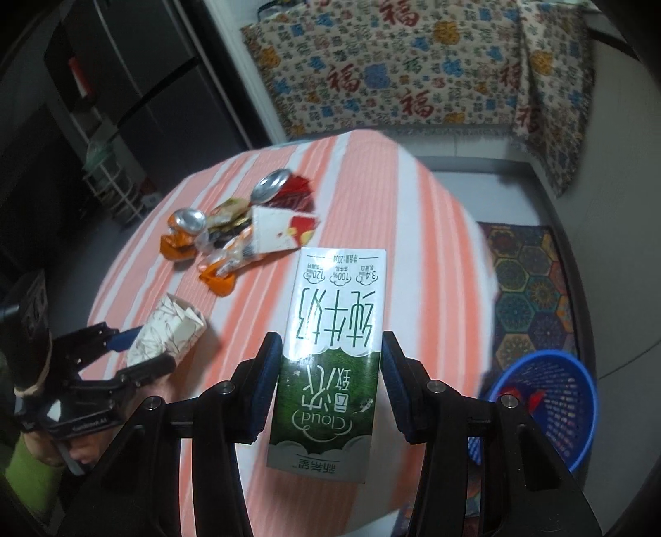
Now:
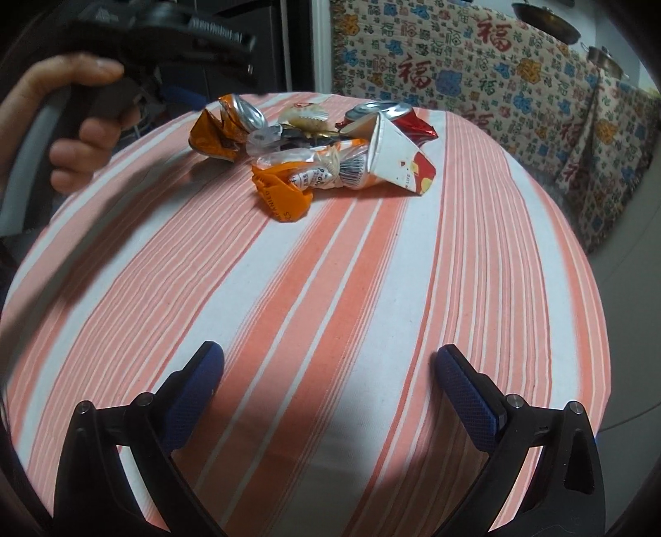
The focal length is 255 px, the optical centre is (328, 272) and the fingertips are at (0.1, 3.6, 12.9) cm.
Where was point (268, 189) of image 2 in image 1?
[208, 282]
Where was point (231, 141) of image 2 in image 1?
[185, 246]
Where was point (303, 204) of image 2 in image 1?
[228, 285]
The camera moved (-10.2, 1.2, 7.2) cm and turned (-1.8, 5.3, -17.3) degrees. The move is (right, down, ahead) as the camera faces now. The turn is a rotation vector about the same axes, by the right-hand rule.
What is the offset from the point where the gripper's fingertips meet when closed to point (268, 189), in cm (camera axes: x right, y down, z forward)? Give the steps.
In image 1: (208, 282)
Lens distortion: too large to triangulate
Depth by eye: about 15.0 cm
Right of the camera: about -3.7 cm
Down from the camera: about -5.2 cm
From the fingertips = (right, down, depth) - fingertips = (-3.7, -5.2, 15.0) - (0.1, 3.6, 12.9) = (-3.8, -8.8, 2.1) cm
Would closing now pinch that exact spot? no
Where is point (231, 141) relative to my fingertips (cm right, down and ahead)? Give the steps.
In image 1: (185, 246)
Lens distortion: too large to triangulate
Depth by eye: about 18.7 cm
Right of the camera: about -8.3 cm
Down from the camera: about -11.4 cm
From the fingertips = (right, down, depth) - fingertips = (-8.3, -11.4, 18.7) - (0.1, 3.6, 12.9) = (-8.4, -15.0, 5.8) cm
Would closing now pinch that exact spot? no
